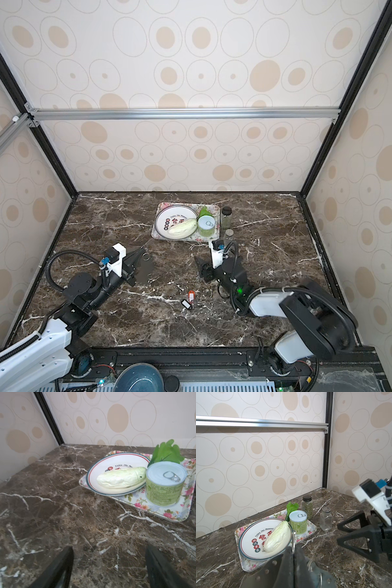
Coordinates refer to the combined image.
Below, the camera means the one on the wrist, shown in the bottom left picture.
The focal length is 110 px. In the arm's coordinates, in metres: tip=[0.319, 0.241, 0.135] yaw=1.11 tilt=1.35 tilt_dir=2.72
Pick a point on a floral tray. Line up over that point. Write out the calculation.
Floral tray: pixel (188, 508)
Going straight down, the gripper lands at: (123, 585)
Error right in the image ~ 0.141 m
Error up in the image ~ 0.097 m
Image right, in the arm's axes = (cos(yaw), sin(yaw)) = (cos(1.11), sin(1.11)) = (0.445, 0.896)
Image up, in the arm's axes = (-sin(yaw), cos(yaw)) = (-0.896, 0.445)
Move = error right * image right + error up * image up = 0.141 * (0.445, 0.896) + 0.097 * (-0.896, 0.445) = (-0.024, 0.170) m
Goal = tip + move = (0.319, 0.241) + (-0.024, 0.170) = (0.295, 0.411) m
Distance to move = sqrt((-0.024)**2 + 0.170**2) = 0.172 m
Lined up before the move (within 0.02 m)? 0.172 >= 0.02, so no
